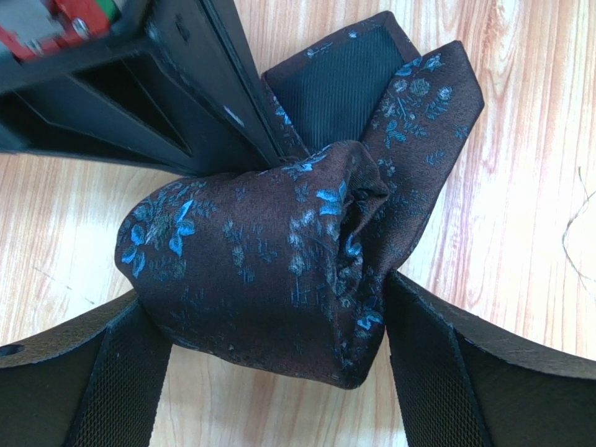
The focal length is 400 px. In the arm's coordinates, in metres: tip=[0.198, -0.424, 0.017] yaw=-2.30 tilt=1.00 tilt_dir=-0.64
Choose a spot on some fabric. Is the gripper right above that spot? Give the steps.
Fabric: at (259, 253)
Going straight down, the gripper lands at: (281, 278)
Gap right in the picture ≈ 0.002 m
Gap up in the picture ≈ 0.006 m
Picture right, in the arm's axes = (cos(yaw), sin(yaw)) = (cos(-2.30), sin(-2.30)) = (-0.666, -0.746)
Picture up, in the arm's axes = (-sin(yaw), cos(yaw)) = (0.746, -0.666)
Move = gap right × picture right + gap up × picture up = 0.002 × (-0.666, -0.746) + 0.006 × (0.746, -0.666) = (0.003, -0.005) m
New position = tip + move = (0.198, -0.424) + (0.003, -0.005) = (0.201, -0.429) m
Distance to move = √(0.003² + (-0.005)²) = 0.006 m
Lined up (within 0.02 m)? 0.006 < 0.02, so yes
